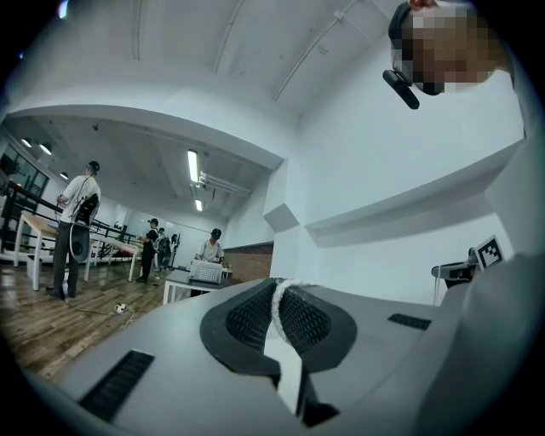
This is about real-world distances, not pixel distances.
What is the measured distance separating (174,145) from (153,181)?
9.730ft

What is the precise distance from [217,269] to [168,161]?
3.564 meters

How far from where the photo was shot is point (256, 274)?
1916 millimetres

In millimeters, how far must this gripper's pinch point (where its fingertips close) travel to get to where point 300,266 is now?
825

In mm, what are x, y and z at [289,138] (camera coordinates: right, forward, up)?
(214, 1350, 890)

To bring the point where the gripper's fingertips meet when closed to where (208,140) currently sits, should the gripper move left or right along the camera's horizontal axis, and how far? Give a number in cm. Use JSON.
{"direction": "left", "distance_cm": 62.2}

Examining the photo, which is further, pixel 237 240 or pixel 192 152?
pixel 237 240

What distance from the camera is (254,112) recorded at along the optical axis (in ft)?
3.949

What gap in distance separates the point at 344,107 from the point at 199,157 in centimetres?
314.5

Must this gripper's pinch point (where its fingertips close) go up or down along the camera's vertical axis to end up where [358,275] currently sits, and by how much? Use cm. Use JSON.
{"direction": "down", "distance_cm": 29.4}

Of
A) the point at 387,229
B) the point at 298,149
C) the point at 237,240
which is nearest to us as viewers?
the point at 387,229

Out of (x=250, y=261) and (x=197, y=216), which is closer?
(x=250, y=261)

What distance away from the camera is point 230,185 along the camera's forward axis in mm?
3008

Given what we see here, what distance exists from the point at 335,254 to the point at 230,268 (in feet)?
11.615

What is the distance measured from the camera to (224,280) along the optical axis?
1.888m

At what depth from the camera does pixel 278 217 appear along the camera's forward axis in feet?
3.653

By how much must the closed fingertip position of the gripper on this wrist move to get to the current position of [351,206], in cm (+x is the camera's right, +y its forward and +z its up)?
(42.3, 51.9, 10.1)

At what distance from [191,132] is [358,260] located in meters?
1.687

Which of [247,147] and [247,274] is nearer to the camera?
[247,147]

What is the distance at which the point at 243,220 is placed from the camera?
3199 millimetres

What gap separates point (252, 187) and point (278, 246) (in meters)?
2.458

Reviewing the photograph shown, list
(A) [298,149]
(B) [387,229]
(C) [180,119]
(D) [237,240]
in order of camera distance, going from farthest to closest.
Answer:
(D) [237,240]
(A) [298,149]
(C) [180,119]
(B) [387,229]

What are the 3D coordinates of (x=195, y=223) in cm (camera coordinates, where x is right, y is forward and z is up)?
(-322.9, 500.9, -35.2)

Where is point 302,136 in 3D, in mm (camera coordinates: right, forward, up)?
(381, 1402, 959)

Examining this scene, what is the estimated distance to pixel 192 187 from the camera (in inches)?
134.19

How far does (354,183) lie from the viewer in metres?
0.642

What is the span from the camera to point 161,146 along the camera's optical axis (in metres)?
2.512
